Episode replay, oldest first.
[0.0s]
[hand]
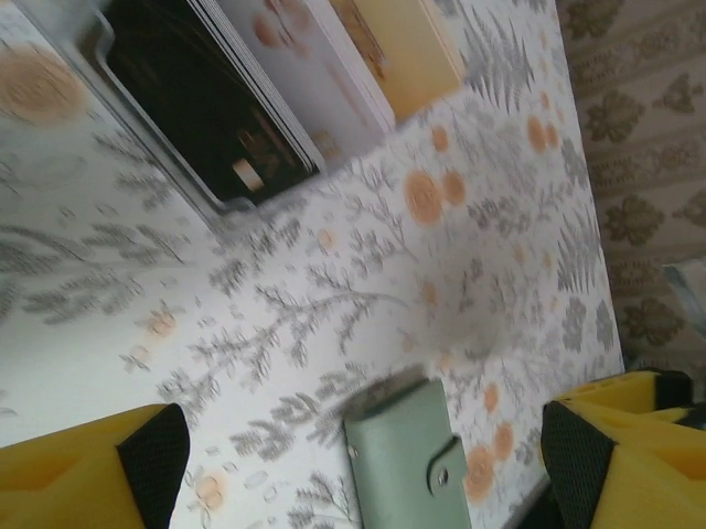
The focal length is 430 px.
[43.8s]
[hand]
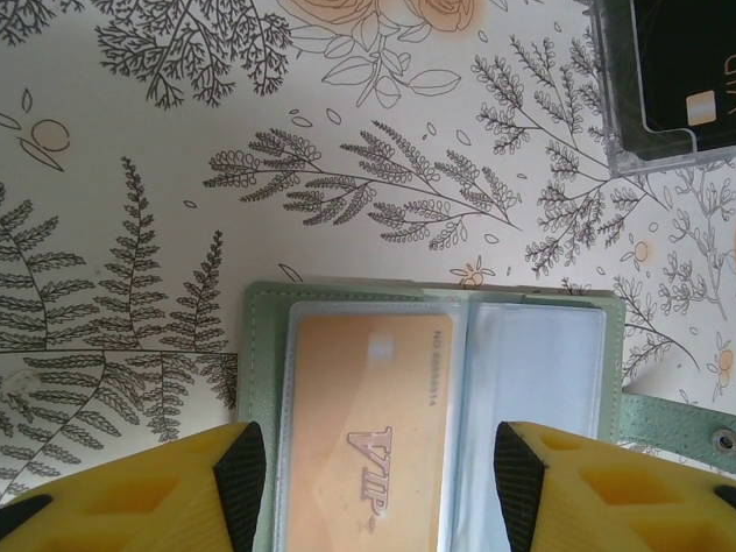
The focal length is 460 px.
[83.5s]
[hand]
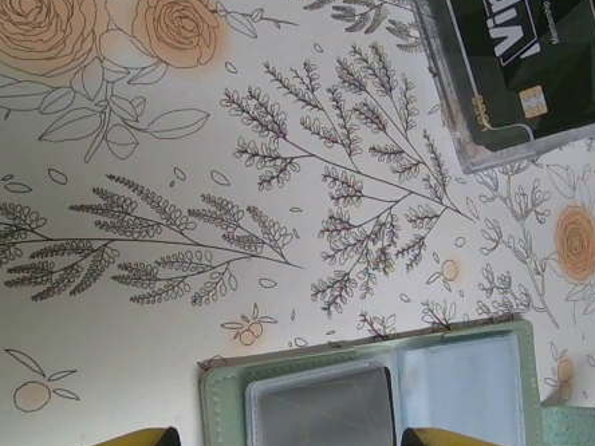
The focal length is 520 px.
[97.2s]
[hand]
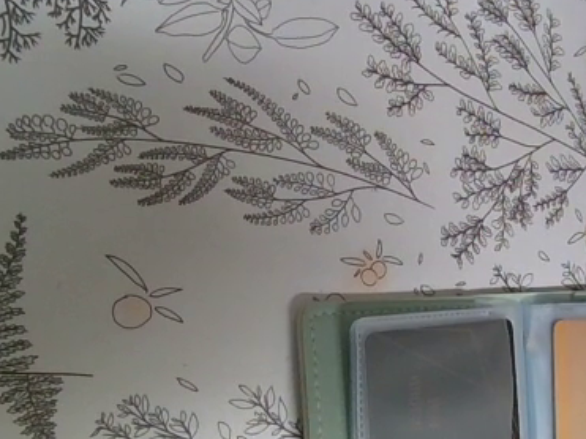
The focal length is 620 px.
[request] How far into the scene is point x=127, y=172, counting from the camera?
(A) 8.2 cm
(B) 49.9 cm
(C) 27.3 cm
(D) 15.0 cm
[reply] (D)
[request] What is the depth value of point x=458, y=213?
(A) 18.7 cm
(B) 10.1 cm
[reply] (A)
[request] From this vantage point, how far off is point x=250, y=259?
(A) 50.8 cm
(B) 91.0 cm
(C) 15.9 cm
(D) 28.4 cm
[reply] (C)
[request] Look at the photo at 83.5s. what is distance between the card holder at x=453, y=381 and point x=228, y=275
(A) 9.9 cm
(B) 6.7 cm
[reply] (A)
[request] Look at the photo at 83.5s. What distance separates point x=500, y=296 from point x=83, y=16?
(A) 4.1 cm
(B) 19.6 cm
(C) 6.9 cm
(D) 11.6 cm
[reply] (B)
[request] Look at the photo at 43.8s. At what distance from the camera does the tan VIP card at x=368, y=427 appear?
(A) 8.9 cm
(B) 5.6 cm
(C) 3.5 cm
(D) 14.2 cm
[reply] (D)
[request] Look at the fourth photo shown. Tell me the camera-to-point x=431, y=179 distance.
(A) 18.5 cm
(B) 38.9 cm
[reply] (A)
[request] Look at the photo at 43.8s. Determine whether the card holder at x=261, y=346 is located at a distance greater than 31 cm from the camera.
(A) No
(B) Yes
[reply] (A)
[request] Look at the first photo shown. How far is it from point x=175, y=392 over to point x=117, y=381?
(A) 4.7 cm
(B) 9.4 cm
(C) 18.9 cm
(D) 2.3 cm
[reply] (D)
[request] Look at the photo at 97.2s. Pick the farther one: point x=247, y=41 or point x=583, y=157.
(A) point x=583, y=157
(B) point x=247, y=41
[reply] (A)
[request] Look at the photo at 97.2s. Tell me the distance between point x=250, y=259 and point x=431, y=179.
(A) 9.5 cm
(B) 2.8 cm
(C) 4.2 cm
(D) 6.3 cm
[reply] (D)
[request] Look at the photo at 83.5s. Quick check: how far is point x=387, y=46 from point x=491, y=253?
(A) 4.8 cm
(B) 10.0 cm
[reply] (B)
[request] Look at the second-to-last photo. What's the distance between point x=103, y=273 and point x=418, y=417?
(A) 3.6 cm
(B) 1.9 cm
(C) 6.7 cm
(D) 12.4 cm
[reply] (D)
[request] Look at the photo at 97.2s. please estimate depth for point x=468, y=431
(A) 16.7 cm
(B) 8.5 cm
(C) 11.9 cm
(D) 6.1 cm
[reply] (A)
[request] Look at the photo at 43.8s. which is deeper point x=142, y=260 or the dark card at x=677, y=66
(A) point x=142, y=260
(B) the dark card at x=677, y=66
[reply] (B)
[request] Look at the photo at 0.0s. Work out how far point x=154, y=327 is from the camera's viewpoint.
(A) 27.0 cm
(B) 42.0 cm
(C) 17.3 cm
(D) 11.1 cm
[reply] (C)
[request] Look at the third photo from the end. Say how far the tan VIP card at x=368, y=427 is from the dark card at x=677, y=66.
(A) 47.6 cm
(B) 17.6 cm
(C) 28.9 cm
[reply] (B)
